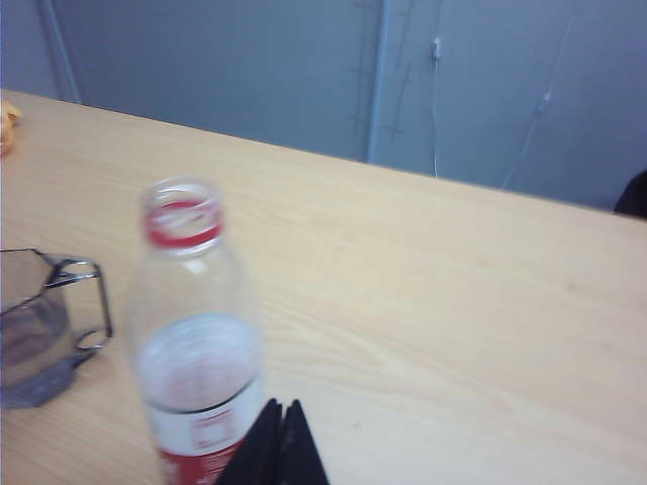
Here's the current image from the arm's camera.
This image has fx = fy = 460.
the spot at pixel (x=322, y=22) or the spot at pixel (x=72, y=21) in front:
the spot at pixel (x=322, y=22)
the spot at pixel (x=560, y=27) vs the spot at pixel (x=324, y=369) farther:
the spot at pixel (x=560, y=27)
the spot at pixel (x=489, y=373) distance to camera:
41 centimetres
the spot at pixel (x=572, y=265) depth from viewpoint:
54 centimetres
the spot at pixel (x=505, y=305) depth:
48 centimetres
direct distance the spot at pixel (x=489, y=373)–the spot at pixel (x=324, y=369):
15 centimetres
